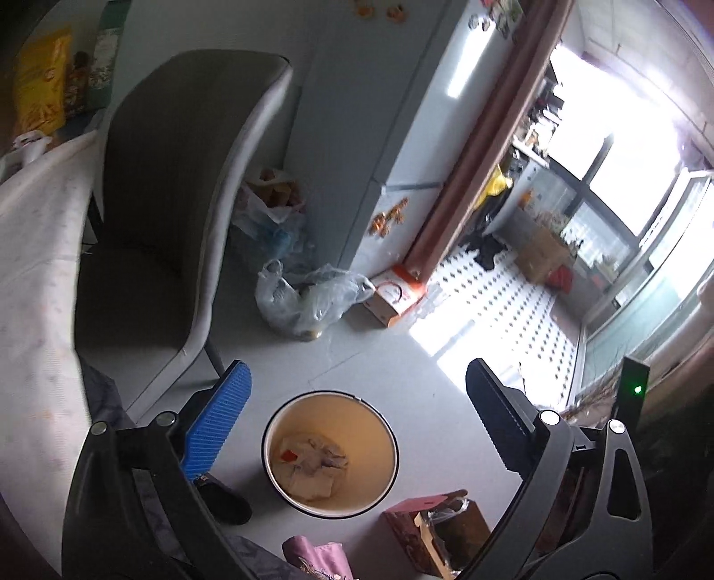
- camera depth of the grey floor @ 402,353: 113 cm.
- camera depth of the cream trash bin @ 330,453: 58 cm.
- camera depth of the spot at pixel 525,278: 211 cm.
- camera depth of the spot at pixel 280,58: 30 cm.
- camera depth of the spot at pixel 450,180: 105 cm.
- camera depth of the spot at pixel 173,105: 35 cm.
